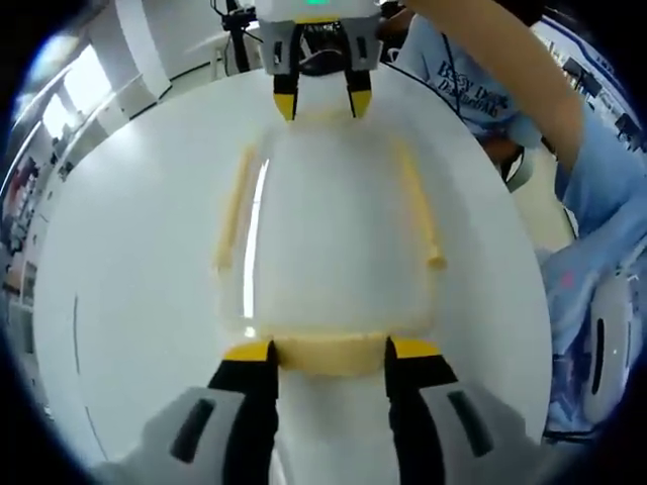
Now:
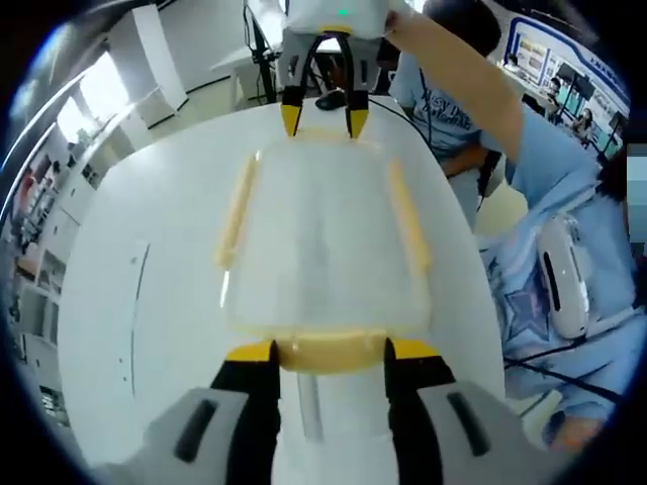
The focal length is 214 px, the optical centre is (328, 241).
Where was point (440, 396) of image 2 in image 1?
on the gripper
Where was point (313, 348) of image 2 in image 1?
moved
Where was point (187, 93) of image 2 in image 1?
[170, 80]
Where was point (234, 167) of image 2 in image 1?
[163, 172]
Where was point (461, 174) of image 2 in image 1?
hidden
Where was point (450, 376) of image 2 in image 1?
on the gripper
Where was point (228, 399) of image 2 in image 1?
on the gripper
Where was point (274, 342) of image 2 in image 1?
on the gripper
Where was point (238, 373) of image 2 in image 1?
on the gripper
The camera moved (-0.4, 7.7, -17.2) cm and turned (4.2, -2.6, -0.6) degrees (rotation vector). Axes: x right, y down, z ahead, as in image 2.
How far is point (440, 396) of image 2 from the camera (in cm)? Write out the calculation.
In image 1: it moves with the camera, so can't triangulate
Depth by eye ~ 5.0 cm
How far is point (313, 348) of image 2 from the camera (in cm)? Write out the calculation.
In image 1: it moved, so can't triangulate
Depth by eye ~ 10.3 cm
